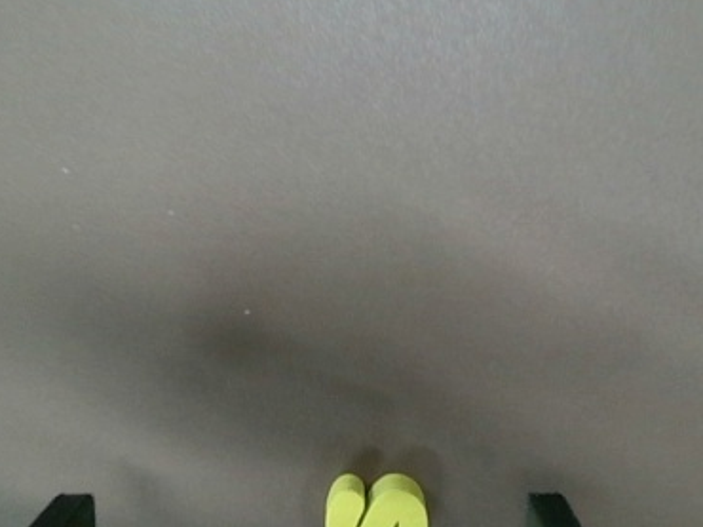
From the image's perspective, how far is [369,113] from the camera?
0.17m

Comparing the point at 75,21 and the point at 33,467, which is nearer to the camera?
the point at 75,21

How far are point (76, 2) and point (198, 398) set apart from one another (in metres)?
0.10

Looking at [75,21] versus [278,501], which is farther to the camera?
[278,501]

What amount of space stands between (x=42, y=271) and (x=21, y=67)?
0.152 feet

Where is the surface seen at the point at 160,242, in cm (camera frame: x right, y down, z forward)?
(-4.4, -0.5, 17.1)

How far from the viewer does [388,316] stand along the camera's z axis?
6.92 inches

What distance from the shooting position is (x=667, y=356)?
17.9cm

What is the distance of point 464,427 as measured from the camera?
182 mm

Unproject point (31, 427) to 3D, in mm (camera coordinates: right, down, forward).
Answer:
(-77, 39, 180)

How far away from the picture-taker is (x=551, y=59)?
164 mm

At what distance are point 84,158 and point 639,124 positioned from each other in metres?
0.13

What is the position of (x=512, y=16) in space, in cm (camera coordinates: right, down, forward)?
(3.6, -5.5, 16.2)

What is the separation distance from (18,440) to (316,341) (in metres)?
0.08

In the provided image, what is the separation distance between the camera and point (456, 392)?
180mm

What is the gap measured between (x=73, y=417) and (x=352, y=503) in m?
0.07

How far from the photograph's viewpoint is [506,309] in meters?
0.18

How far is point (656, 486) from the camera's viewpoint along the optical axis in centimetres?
18.6

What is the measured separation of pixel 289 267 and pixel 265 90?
0.134 feet

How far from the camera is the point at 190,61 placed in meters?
0.16
